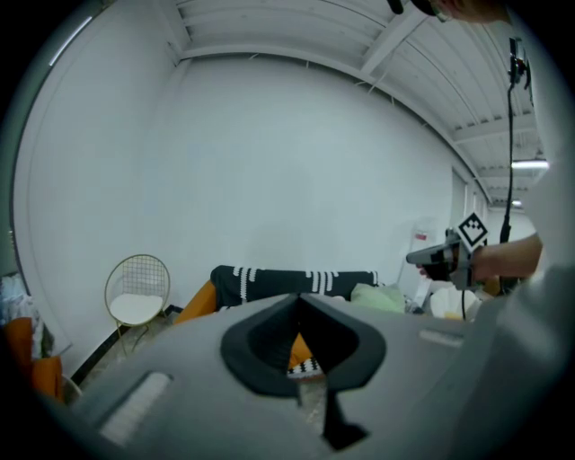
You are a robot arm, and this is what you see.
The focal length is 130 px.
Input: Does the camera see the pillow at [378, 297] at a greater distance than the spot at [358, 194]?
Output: No
